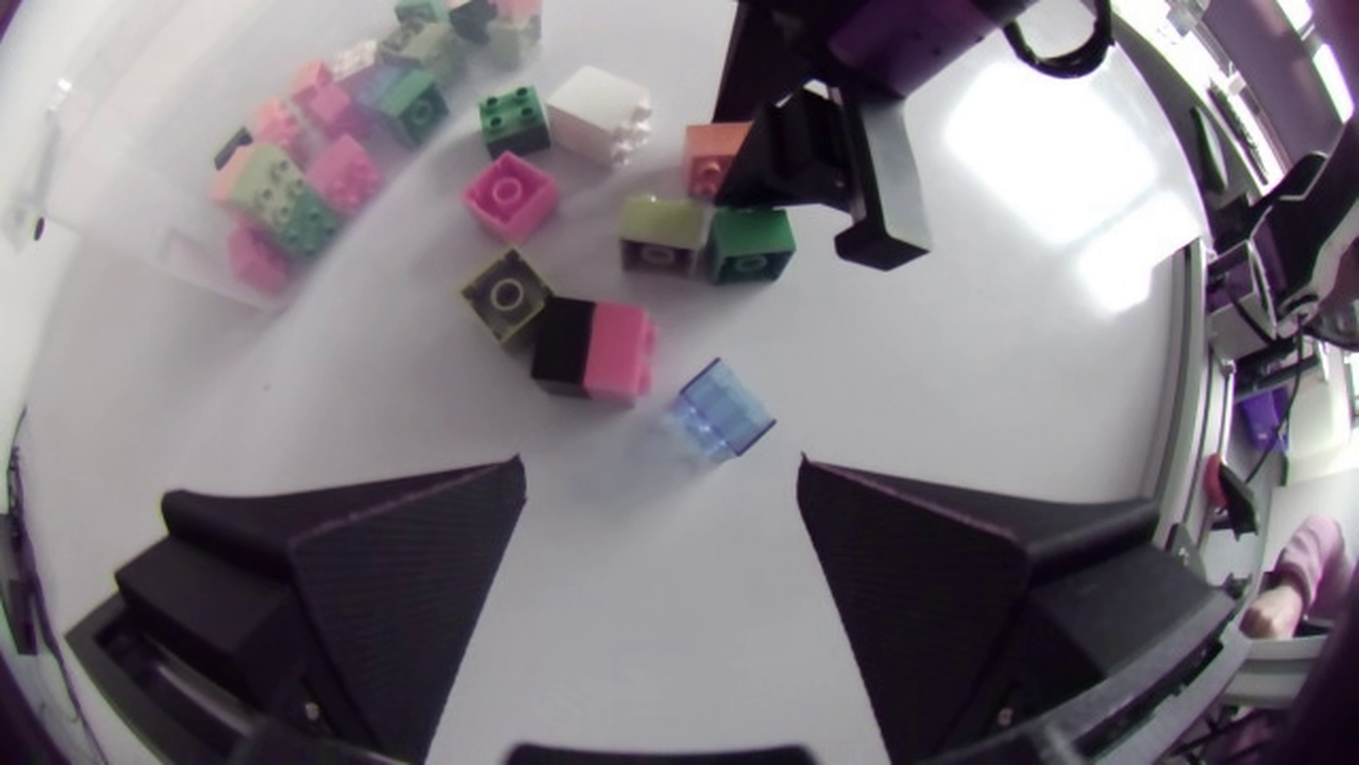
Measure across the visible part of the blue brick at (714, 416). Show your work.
Physical size ≈ 3.0 cm
Opposite edges: (687, 385), (744, 450)
Size in pixels = √((744 − 687)² + (450 − 385)²) = 86 px
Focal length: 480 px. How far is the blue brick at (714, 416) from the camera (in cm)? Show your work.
Depth = focal length × physical size / size in pixels = 480 × 3.0 / 86 = 16.7 cm
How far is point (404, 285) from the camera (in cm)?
20.7
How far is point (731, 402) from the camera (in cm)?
16.6
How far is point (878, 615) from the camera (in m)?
0.068
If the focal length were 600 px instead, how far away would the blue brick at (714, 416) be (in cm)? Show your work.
Depth = focal length × physical size / size in pixels = 600 × 3.0 / 86 = 20.9 cm
